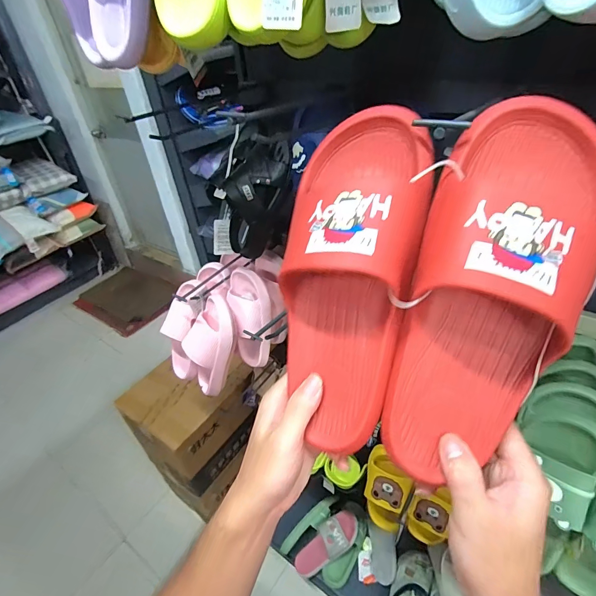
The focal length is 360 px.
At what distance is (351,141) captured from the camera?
0.302 meters

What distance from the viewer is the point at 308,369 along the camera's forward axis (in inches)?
11.98

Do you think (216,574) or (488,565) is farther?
(216,574)

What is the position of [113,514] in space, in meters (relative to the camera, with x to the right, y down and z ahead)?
(-0.855, 1.002, 1.663)

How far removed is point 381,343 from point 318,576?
53.59 inches

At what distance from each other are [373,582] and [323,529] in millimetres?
229

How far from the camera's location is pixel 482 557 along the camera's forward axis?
24.1 cm

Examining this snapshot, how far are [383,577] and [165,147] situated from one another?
2532 millimetres

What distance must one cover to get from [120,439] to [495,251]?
2217 mm

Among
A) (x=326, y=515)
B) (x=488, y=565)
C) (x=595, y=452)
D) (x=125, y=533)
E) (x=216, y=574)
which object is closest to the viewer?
(x=488, y=565)

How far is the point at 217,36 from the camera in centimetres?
34.0

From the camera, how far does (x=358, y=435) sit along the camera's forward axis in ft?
0.903

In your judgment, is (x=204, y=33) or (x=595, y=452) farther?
(x=595, y=452)

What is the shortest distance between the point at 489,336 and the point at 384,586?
4.428 ft

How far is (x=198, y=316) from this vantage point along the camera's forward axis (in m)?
0.809

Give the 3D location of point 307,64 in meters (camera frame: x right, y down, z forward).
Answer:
(0.017, -0.460, 0.702)

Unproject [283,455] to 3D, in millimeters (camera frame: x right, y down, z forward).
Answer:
(-12, 122, 280)

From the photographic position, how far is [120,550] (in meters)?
1.574

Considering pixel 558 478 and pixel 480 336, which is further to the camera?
pixel 558 478

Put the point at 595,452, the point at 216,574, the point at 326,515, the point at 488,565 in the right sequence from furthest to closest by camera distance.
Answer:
the point at 326,515 → the point at 595,452 → the point at 216,574 → the point at 488,565

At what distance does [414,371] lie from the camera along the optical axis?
0.884 feet

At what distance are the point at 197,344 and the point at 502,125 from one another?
2.324ft

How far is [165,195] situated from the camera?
2678mm
